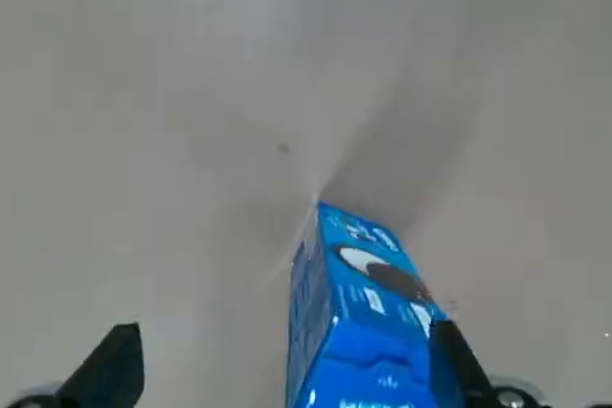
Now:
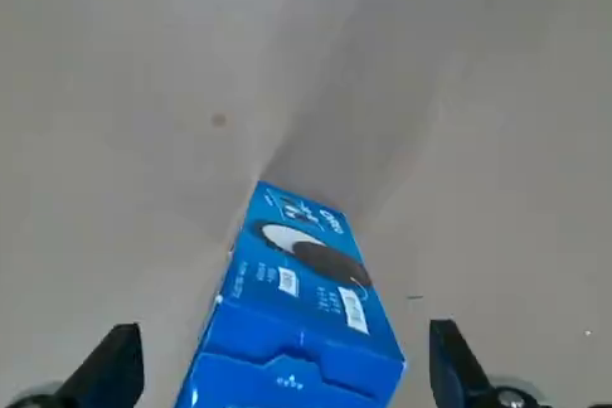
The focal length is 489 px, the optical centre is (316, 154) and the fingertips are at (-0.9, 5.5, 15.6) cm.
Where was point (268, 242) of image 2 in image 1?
[347, 264]
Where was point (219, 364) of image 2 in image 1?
[335, 367]
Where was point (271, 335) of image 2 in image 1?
[373, 346]
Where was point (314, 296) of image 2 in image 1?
[397, 313]
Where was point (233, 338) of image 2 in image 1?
[345, 348]
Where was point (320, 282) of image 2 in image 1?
[396, 300]
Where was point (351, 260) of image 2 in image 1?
[411, 275]
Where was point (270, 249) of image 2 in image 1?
[351, 271]
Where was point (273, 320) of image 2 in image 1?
[375, 334]
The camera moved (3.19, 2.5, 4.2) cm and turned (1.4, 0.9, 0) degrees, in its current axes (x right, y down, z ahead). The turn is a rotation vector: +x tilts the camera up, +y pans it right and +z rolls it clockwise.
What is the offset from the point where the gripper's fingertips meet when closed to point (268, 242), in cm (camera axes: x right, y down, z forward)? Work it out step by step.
In image 1: (347, 264)
Lens distortion: small
With the camera's turn undone = (347, 264) rotated by (-1.4, -0.9, 0) degrees = (339, 277)
Shift in x = 339 - 268 = 71 px
Pixels from centre = 339 - 316 = 23 px
Depth = (focal length * move right - pixels from centre * move ahead) / shift = (489 * 3.19 - 23 * 4.2) / 71 = (1559.91 - 96.6) / 71 = 1463.31 / 71 = 20.6 cm
Right of the camera = (x - centre x) * depth / focal length = (268 - 316) * 20.6 / 489 = -2.0 cm
Down from the camera = (y - centre y) * depth / focal length = (242 - 154) * 20.6 / 489 = 3.7 cm
From the fingertips = (right, down, depth) - fingertips = (-2.0, 3.7, 20.6) - (-0.9, 5.5, 15.6) = (-1.1, -1.8, 5.0) cm
Is that point where the fingertips would close? no
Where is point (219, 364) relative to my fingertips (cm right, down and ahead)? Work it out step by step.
In image 1: (335, 367)
Lens distortion: small
With the camera's turn undone = (335, 367) rotated by (-1.4, -0.9, 0) degrees = (327, 381)
Shift in x = 327 - 219 = 108 px
Pixels from centre = 327 - 316 = 11 px
Depth = (focal length * move right - pixels from centre * move ahead) / shift = (489 * 3.19 - 11 * 4.2) / 108 = (1559.91 - 46.2) / 108 = 1513.71 / 108 = 14.0 cm
Right of the camera = (x - centre x) * depth / focal length = (219 - 316) * 14.0 / 489 = -2.8 cm
Down from the camera = (y - centre y) * depth / focal length = (364 - 154) * 14.0 / 489 = 6.0 cm
From the fingertips = (right, down, depth) - fingertips = (-2.8, 6.0, 14.0) - (-0.9, 5.5, 15.6) = (-1.9, 0.5, -1.6) cm
Is that point where the fingertips would close? yes
